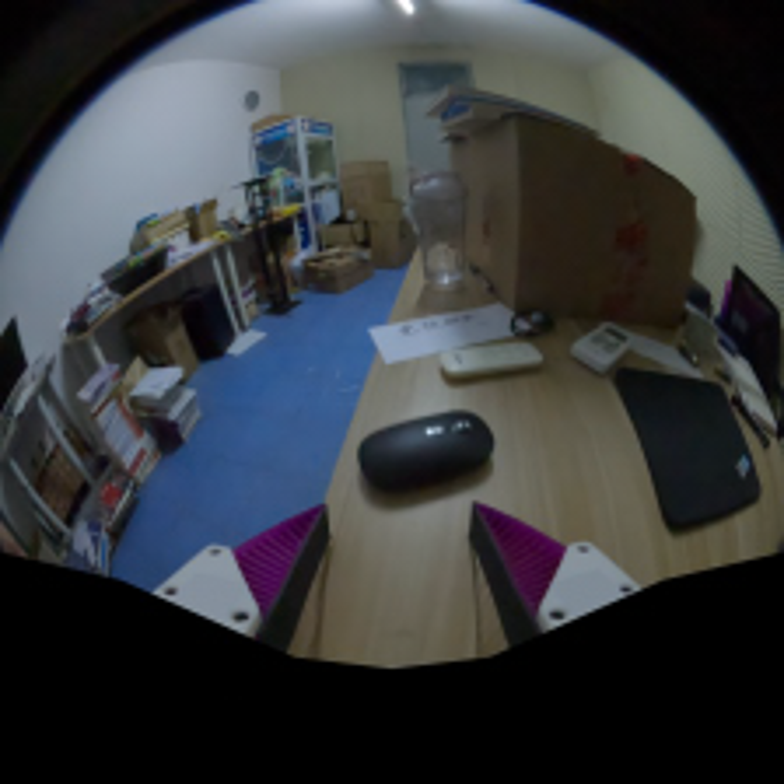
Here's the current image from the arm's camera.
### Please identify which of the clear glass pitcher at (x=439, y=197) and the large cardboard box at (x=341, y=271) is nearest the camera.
clear glass pitcher

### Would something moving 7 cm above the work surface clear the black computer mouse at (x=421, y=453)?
yep

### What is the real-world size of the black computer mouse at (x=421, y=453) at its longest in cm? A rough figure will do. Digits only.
10

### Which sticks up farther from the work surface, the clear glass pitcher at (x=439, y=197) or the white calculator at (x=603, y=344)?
clear glass pitcher

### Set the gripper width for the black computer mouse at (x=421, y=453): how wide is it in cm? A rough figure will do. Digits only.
4

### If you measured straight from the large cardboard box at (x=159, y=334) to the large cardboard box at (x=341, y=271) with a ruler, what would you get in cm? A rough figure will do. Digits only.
153

